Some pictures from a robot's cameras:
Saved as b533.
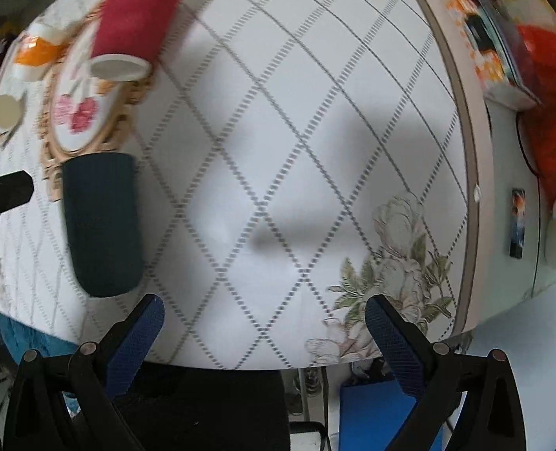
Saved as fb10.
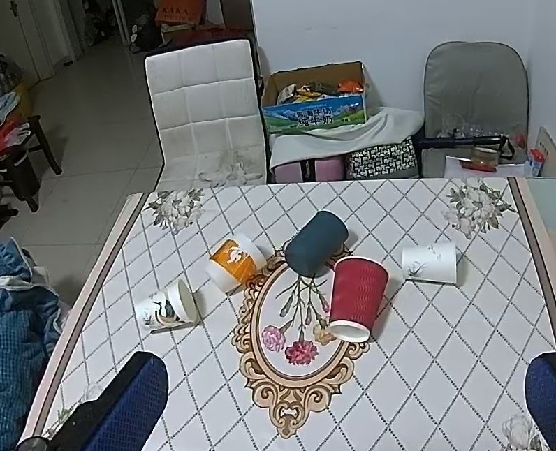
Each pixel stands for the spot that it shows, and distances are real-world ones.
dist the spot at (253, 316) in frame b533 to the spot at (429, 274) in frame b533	0.17 m
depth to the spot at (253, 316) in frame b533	0.20 m
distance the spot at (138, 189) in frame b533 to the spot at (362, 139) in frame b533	0.21 m
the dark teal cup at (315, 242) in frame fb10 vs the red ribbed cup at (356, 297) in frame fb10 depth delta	0.10 m
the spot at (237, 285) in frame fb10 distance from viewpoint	0.74 m
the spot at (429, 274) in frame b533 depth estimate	0.20 m
